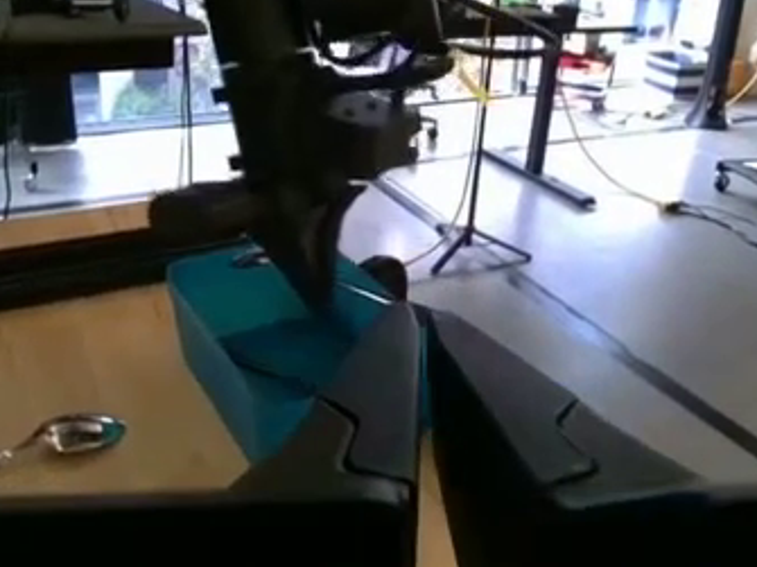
How much lateral travel brings the tool tip in line with the silver spoon at <75, 434> in cm? Roughly is fine. Count right as positive.

-19

Report the depth value at the silver spoon at <75, 434>. Give it in cm. Roughly is fine.

44

Where is the silver spoon at <75, 434> vertically relative to where my hand is pointing, in the wrist camera image in cm? Roughly is fine. Use signs: + is up.

-23

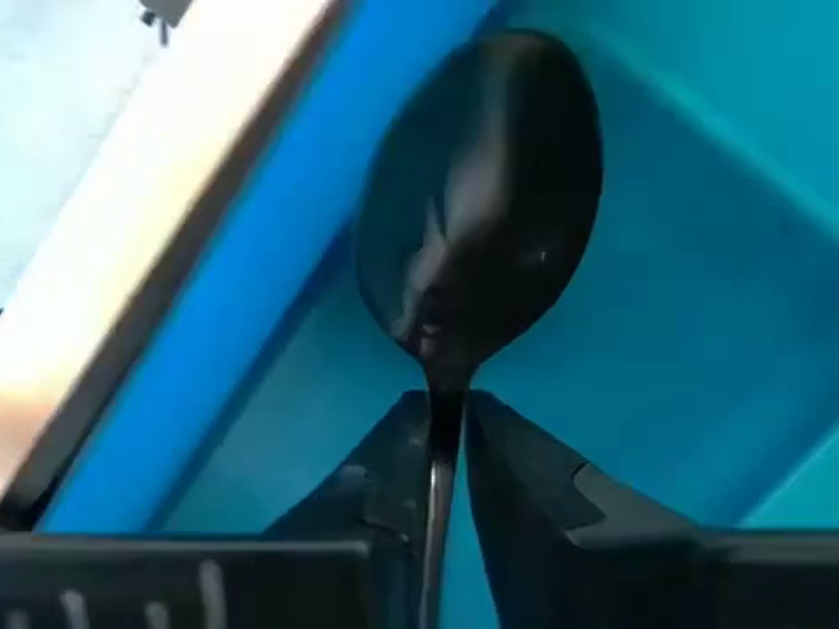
Report the depth value at the black spoon. Give it in cm. Roughly is fine.

9

Where is the black spoon vertically relative to where my hand is pointing, in the wrist camera image in cm? Roughly is fine. Positive means up.

4

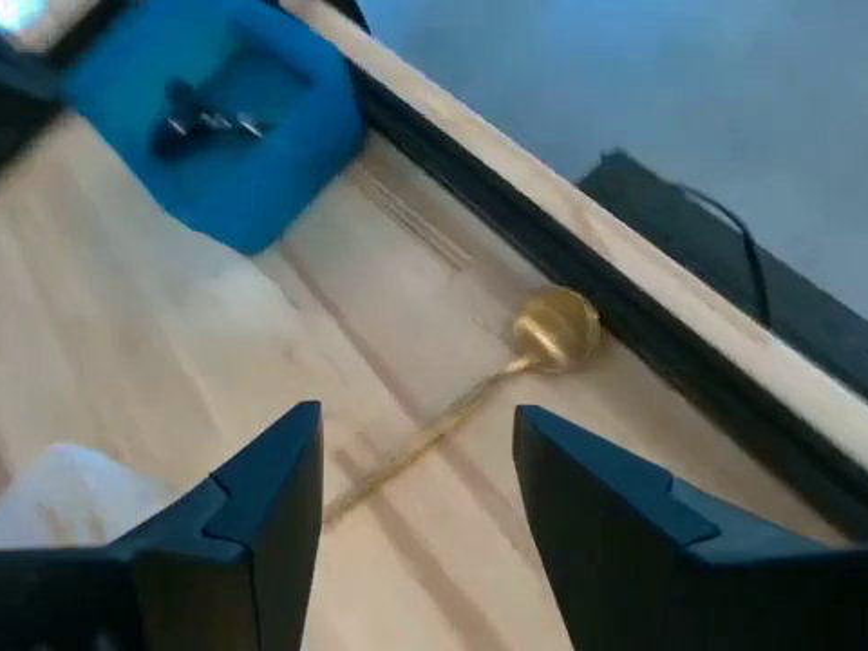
Report the depth value at the spoon. Give it in cm. Roughly is fine.

27

